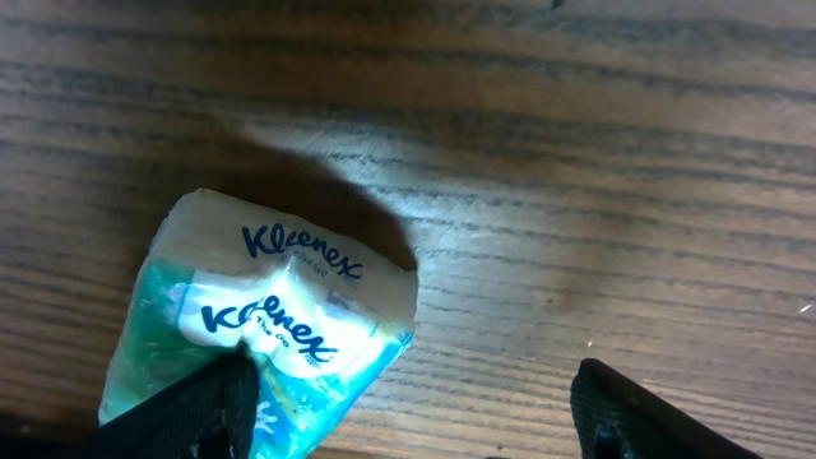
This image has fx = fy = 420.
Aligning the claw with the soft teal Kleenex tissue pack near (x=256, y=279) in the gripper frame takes 1.1 in left and 1.2 in up.
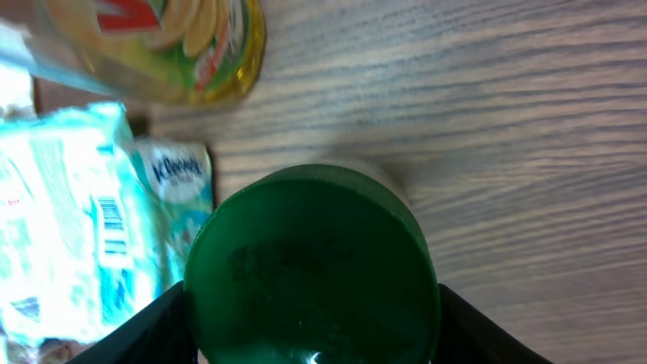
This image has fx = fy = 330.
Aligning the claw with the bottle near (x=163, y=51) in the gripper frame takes 1.8 in left and 2.6 in up.
